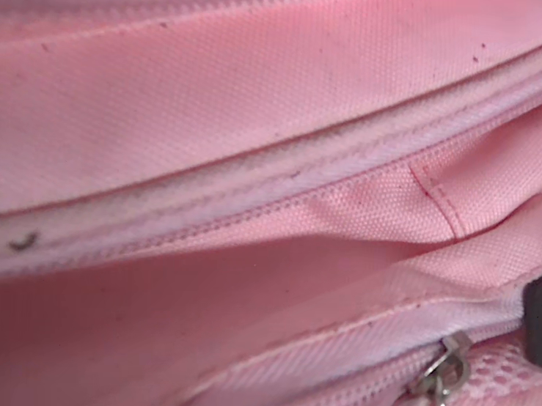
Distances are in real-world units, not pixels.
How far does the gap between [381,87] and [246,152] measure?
0.03 meters

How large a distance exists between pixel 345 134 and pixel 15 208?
0.149ft

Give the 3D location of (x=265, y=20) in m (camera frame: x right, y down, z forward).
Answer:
(0.000, -0.026, 0.082)

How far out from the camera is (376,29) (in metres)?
0.09

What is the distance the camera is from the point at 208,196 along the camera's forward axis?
3.26 inches

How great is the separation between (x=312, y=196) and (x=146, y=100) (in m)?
0.03

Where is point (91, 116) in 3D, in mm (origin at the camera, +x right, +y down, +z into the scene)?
(-22, -10, 78)

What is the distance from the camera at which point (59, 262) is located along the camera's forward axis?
0.265ft

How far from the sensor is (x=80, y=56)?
0.259 feet

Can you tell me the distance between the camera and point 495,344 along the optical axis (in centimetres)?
8.7

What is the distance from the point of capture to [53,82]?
79 mm

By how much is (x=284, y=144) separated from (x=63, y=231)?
32 millimetres

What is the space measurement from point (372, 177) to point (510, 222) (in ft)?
0.10

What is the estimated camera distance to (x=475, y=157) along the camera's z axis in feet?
0.30

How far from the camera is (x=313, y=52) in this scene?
0.272 ft

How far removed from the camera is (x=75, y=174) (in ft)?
0.26

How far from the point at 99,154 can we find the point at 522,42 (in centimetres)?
7.7

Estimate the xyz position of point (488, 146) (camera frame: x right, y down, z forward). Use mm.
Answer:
(43, -11, 92)
